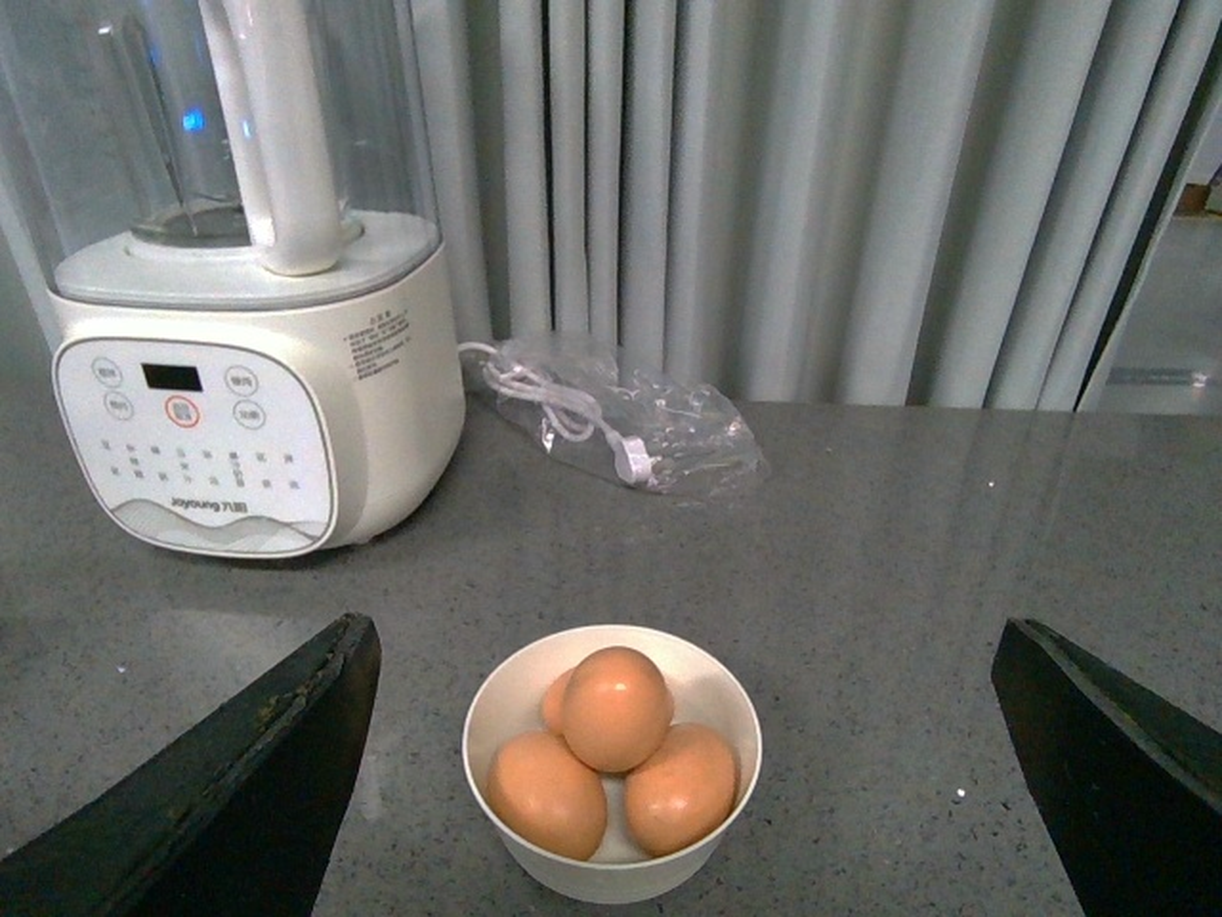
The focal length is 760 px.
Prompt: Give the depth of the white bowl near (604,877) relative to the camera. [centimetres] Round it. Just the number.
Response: 26

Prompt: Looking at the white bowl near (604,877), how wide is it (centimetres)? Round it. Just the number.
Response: 12

